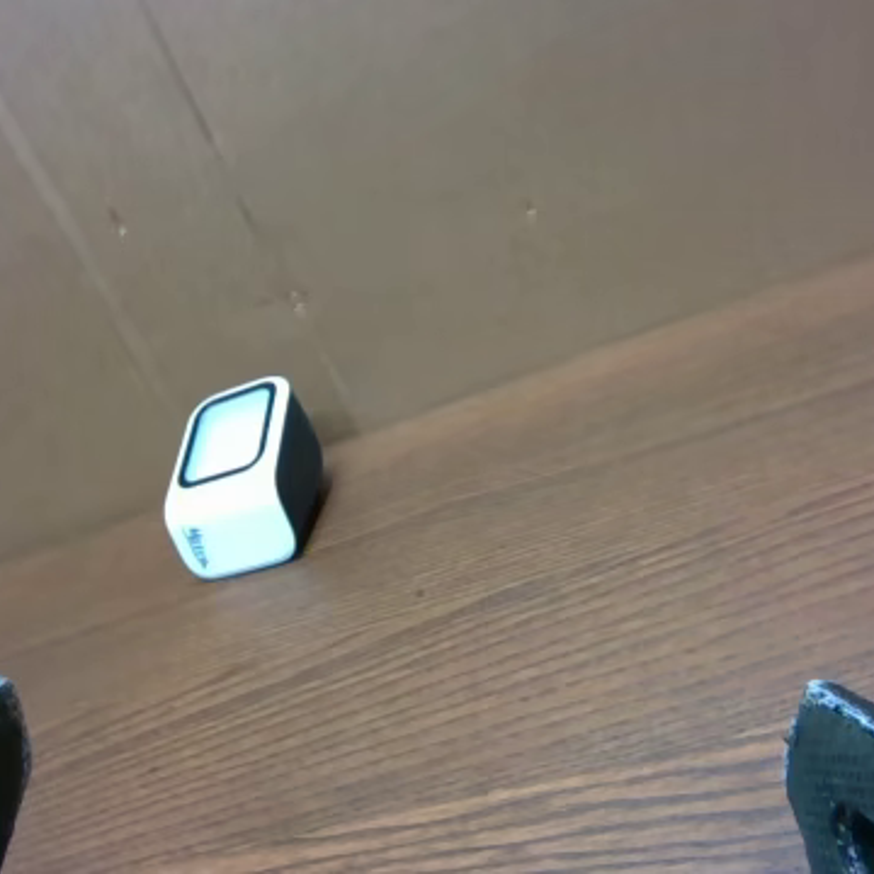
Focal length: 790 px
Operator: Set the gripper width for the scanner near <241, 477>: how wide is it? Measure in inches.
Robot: 4.5 inches
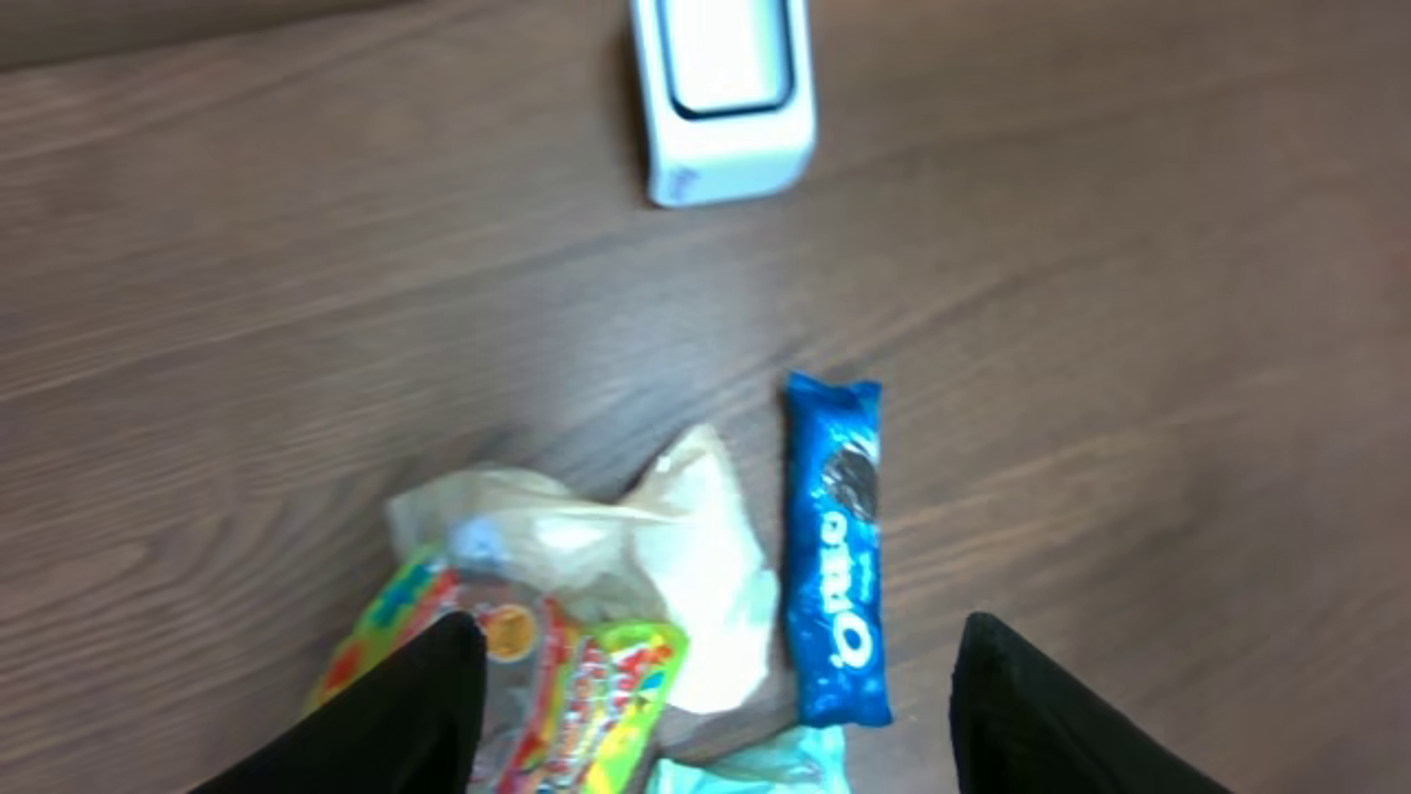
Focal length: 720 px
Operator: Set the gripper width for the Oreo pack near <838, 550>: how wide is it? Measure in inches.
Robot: 2.1 inches
